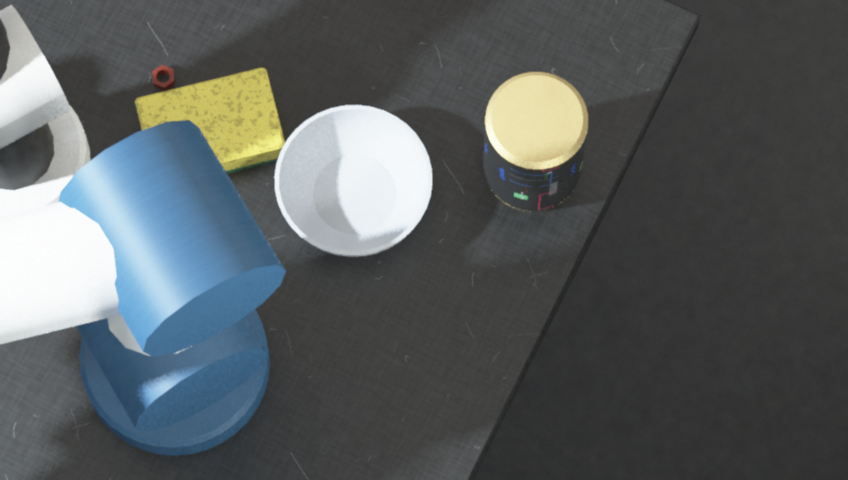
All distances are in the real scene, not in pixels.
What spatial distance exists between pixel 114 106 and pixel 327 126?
0.167m

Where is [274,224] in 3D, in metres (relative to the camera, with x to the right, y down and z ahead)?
(-0.112, -0.012, 2.105)

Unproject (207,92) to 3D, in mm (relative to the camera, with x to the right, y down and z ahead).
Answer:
(-163, -111, 2103)

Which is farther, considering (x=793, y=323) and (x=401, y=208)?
(x=793, y=323)

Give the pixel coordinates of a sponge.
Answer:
(224, 117)

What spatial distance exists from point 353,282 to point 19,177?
0.259m

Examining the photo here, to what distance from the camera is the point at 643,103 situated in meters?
2.132

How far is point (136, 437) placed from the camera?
6.644 feet

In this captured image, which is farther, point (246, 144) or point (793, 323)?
point (793, 323)

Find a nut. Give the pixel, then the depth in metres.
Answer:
(161,71), 2.136 metres

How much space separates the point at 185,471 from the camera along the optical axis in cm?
205.1

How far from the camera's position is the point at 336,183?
2.110 m

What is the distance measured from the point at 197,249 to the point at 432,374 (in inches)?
14.44

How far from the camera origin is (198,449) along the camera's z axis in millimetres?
2044

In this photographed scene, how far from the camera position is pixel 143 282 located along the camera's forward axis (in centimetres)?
175.3

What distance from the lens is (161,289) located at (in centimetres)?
174.8

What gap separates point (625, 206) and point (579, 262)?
640mm

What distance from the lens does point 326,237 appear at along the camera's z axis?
2.089 metres
